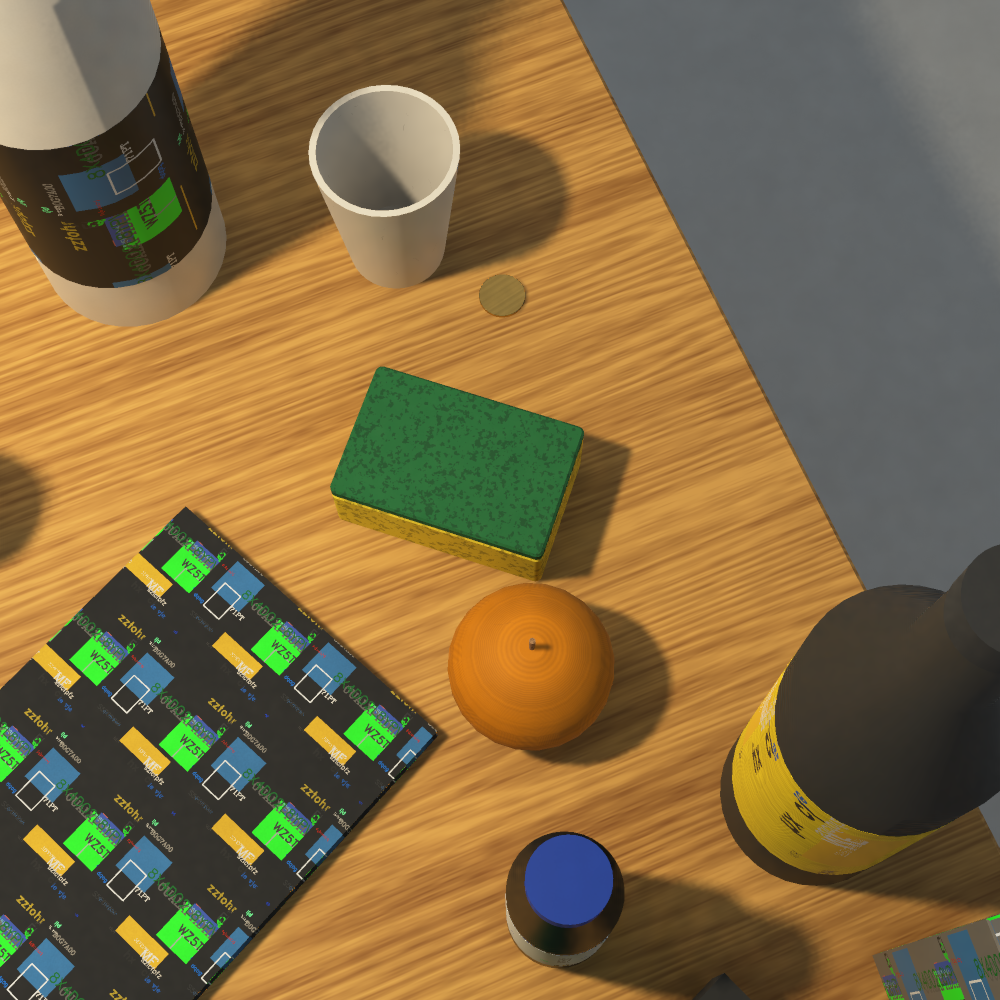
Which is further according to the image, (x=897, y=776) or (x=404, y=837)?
(x=404, y=837)

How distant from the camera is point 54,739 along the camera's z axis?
686 millimetres

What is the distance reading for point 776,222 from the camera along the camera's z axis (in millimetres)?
1581

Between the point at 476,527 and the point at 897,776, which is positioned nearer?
the point at 897,776

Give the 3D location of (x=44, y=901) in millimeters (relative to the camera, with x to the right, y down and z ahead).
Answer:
(-187, 165, 664)

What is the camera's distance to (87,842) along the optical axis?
0.672m

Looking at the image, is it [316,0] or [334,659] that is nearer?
[334,659]

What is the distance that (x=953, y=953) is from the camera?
0.550 m

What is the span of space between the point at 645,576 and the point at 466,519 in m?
0.089

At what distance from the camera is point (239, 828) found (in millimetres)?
673

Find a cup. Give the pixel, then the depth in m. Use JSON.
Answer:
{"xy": [385, 172], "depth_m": 0.755}

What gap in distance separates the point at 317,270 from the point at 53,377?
133 millimetres

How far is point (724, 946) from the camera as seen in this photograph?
66.6 cm

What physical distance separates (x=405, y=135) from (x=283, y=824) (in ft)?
1.014

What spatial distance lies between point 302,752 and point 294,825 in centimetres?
3.1

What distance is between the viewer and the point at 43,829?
67.3cm

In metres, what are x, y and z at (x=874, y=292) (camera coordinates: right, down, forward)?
(0.361, -0.200, 1.555)

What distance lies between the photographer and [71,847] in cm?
67.1
